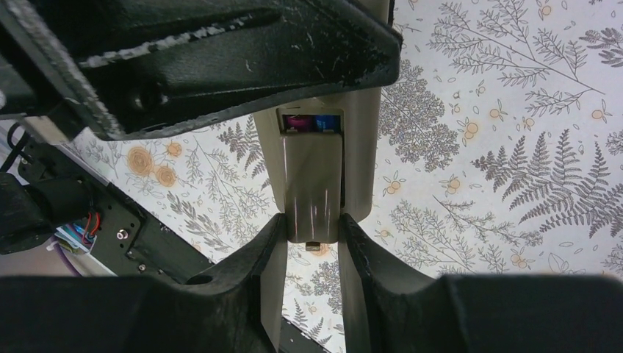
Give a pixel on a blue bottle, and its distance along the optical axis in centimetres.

This photo doesn't show any blue bottle.

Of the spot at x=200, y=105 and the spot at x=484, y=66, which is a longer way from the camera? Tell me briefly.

The spot at x=484, y=66 is more distant.

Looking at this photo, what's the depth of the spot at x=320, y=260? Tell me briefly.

I'd say 39.1cm.

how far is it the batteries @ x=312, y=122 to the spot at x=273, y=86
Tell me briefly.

Just about 3.2cm.

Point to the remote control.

x=361, y=161

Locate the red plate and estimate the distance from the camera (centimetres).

I can't answer that: there isn't a red plate in the photo.

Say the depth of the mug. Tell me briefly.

I don't see any mug in this image.

